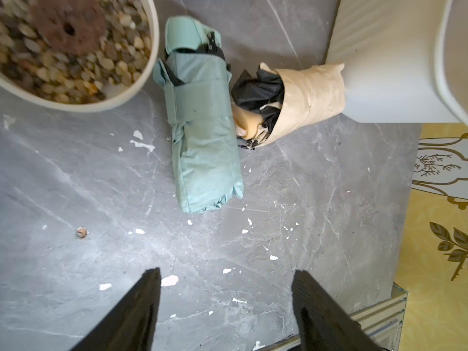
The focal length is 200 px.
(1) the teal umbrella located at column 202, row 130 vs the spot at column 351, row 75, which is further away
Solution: The spot at column 351, row 75
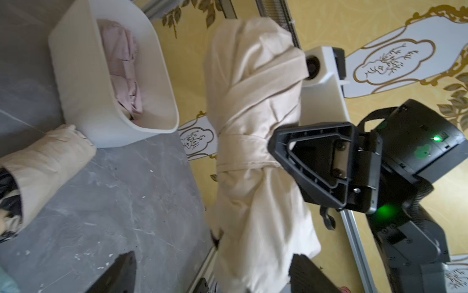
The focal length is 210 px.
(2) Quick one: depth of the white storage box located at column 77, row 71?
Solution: Around 29.9 cm
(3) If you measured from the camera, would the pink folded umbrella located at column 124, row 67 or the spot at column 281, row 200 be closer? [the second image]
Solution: The spot at column 281, row 200
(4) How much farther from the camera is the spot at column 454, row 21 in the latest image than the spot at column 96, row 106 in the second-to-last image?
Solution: 42.1 cm
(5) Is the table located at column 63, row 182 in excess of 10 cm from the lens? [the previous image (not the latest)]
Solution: Yes
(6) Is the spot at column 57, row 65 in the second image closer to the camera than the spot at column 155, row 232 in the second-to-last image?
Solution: No
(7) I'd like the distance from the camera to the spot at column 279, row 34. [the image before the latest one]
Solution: Around 25.8 cm
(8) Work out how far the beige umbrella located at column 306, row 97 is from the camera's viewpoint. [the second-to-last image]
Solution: Around 21.2 cm
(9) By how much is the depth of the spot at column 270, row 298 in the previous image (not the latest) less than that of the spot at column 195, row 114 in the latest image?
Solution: 39.8 cm
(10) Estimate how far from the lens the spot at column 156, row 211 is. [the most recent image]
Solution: Around 47.1 cm
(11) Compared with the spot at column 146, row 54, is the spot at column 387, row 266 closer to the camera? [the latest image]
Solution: Yes
